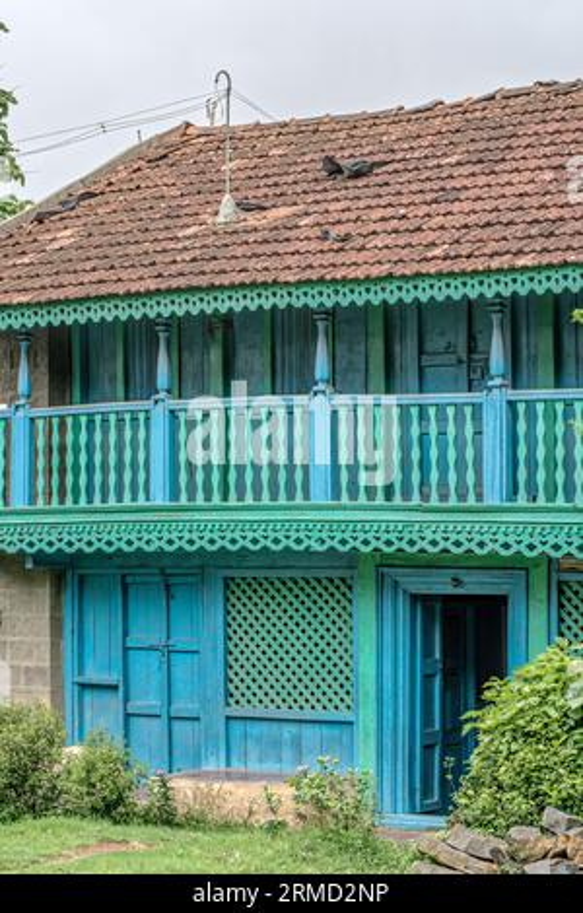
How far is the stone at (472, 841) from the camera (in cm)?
1439.5
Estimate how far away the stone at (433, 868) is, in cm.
1444.5
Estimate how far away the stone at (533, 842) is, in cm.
1442.2
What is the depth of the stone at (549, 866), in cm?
1411.3
